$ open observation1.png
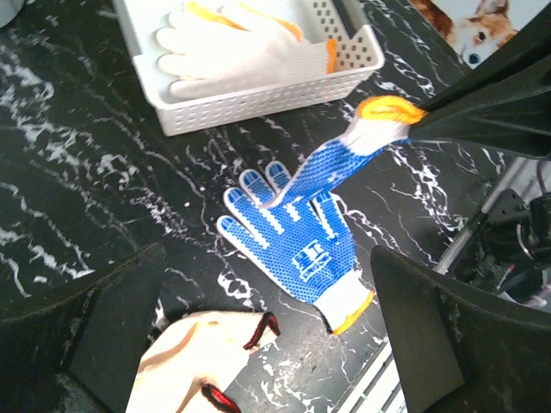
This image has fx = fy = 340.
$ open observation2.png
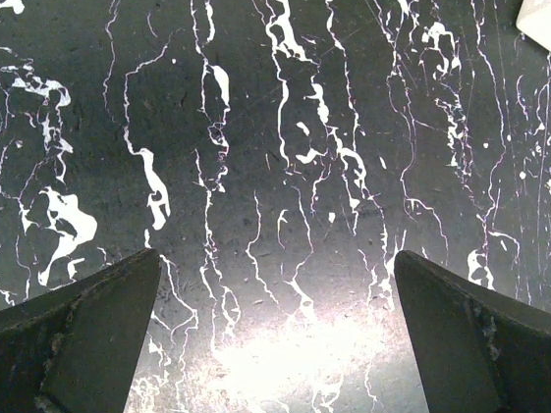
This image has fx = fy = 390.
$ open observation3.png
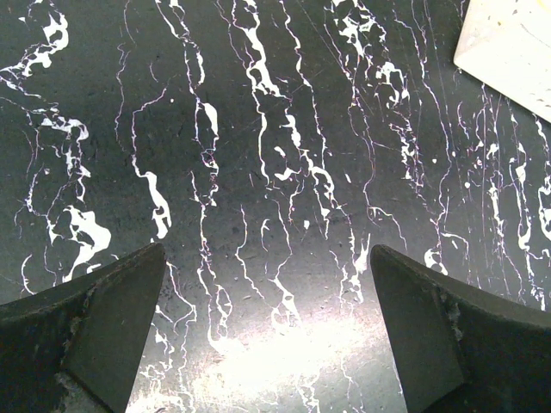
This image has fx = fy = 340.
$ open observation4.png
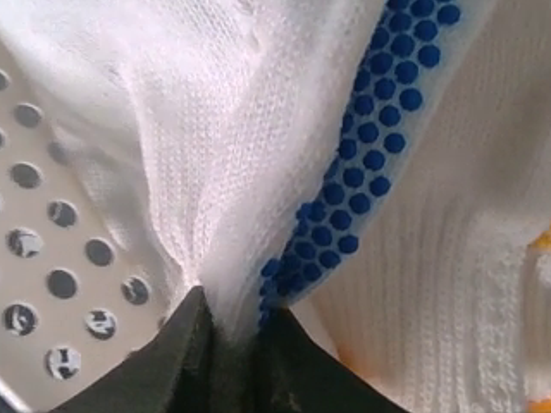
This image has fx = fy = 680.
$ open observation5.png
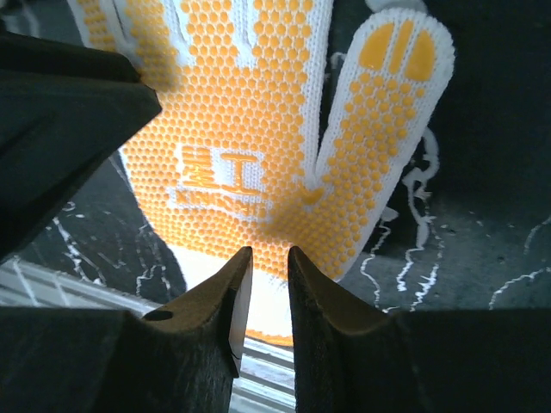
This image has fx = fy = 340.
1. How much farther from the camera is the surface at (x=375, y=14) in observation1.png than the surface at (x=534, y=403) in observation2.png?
49.8 cm
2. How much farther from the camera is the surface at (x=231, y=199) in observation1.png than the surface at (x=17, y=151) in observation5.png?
30.5 cm
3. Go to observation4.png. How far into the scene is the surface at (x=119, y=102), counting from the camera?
Approx. 16.2 cm
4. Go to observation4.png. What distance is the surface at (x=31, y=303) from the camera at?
Approx. 17.2 cm
